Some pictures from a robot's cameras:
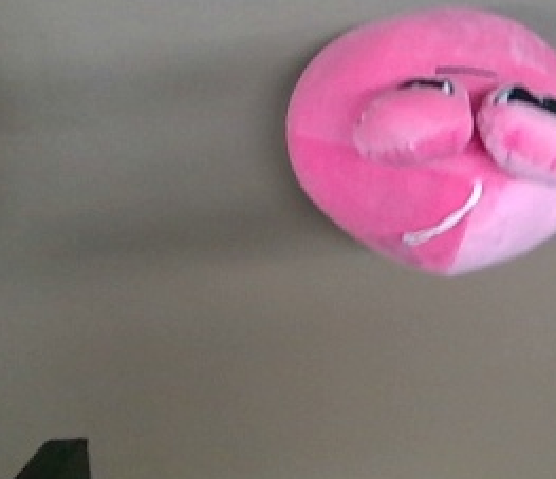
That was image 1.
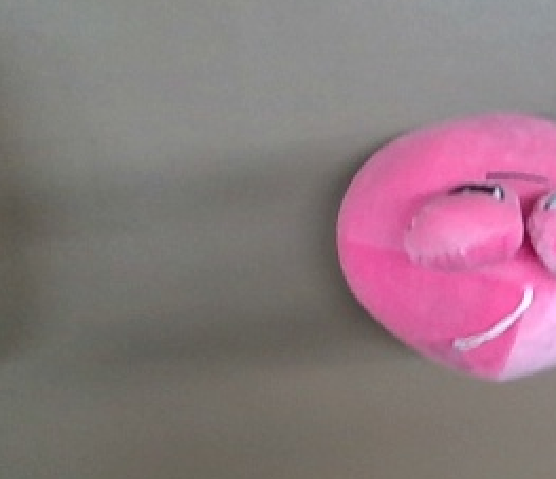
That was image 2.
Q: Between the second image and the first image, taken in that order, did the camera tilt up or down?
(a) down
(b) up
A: a
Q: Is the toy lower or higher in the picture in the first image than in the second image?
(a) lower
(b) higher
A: b
